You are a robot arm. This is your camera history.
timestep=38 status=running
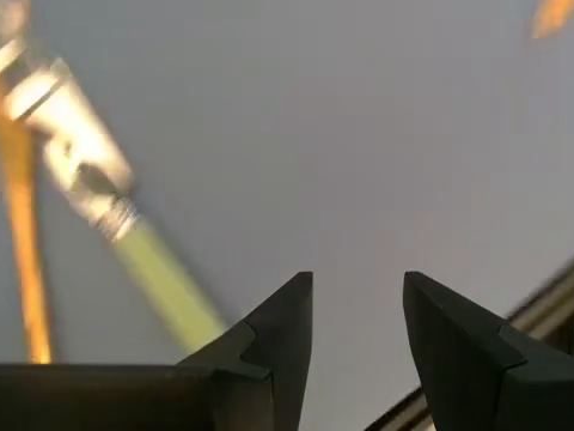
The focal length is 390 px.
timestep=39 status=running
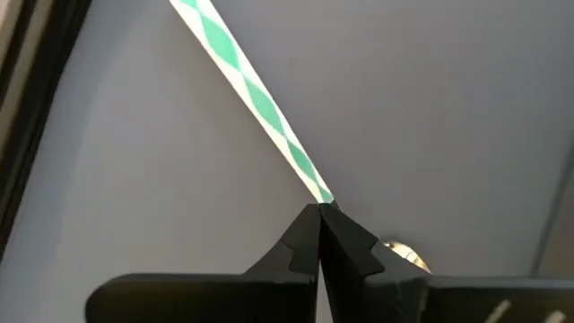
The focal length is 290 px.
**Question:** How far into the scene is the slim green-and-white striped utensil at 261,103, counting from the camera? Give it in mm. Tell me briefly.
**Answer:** 121 mm or so.

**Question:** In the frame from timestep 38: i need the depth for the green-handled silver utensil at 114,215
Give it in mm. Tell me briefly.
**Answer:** 153 mm, roughly.

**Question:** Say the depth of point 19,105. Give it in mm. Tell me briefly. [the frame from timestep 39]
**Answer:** Maybe 123 mm.

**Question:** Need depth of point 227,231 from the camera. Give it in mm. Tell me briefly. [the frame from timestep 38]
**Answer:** Roughly 161 mm.

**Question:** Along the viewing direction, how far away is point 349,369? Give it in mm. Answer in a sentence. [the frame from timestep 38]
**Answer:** It's roughly 186 mm from the lens.

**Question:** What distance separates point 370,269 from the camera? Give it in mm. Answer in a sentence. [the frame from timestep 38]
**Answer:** Its depth is about 175 mm.

